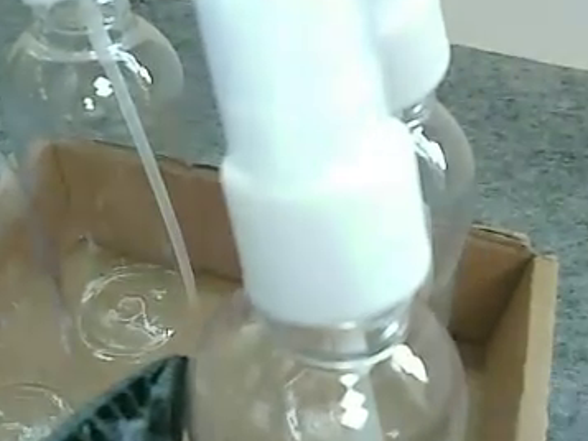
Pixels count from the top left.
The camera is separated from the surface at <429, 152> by 0.14 meters.
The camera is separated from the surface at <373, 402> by 0.10 meters.
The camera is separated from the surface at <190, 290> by 0.22 meters.
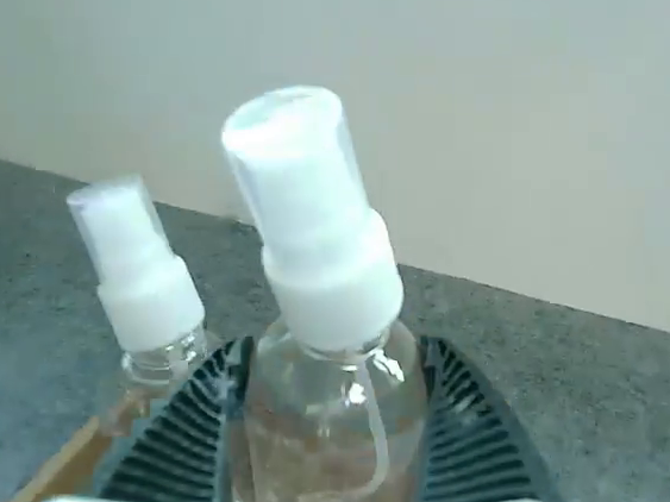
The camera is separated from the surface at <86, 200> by 0.13 meters.
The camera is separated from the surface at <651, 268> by 0.30 meters.
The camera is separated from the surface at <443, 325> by 0.31 meters.
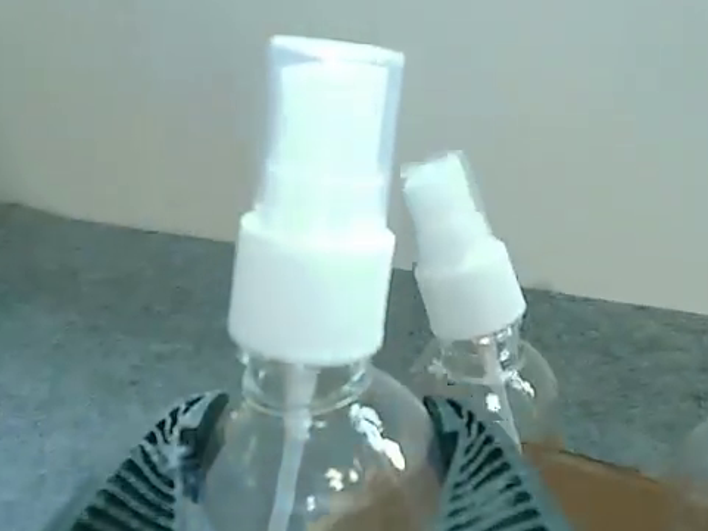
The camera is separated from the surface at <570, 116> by 0.33 meters.
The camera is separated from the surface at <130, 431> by 0.30 meters.
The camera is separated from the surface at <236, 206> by 0.47 meters.
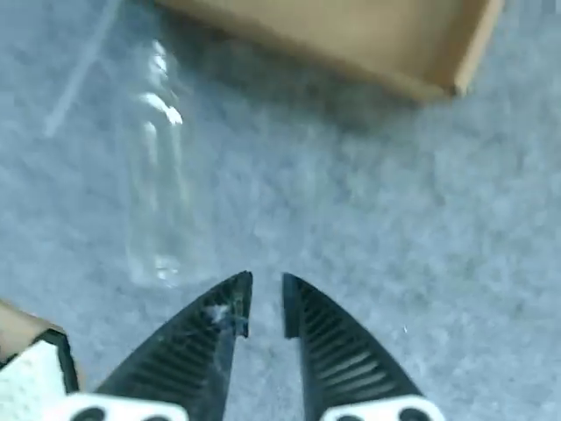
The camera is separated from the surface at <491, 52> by 0.19 meters.
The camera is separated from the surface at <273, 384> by 0.23 meters.
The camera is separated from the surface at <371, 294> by 0.21 meters.
